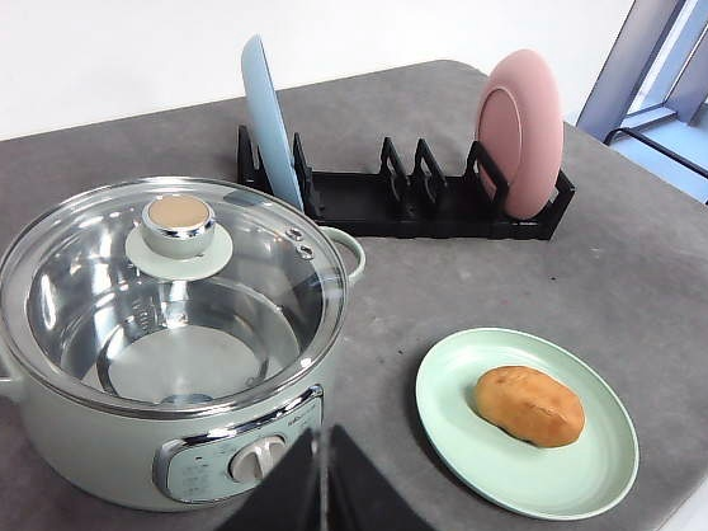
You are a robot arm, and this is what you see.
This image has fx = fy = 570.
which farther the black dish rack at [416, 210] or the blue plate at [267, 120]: black dish rack
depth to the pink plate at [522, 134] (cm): 64.8
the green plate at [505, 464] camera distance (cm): 50.7
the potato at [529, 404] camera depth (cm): 50.0
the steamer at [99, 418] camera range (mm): 341
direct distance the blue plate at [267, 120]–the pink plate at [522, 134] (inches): 11.4
